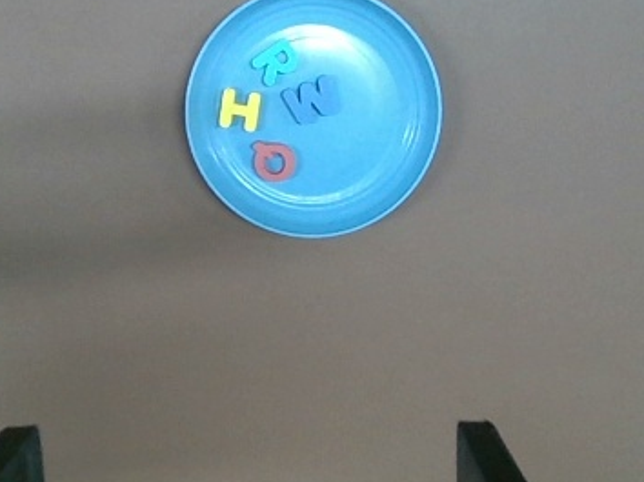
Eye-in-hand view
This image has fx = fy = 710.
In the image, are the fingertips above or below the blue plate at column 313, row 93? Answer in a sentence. The fingertips appear below the blue plate at column 313, row 93 in the image.
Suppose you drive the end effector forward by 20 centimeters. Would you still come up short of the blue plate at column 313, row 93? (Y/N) Y
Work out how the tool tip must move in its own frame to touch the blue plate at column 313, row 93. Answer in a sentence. You'd move 2.6 centimeters to the right, 8.0 centimeters up and 40.0 centimeters forward.
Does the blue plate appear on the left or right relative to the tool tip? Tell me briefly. It's right for the blue plate.
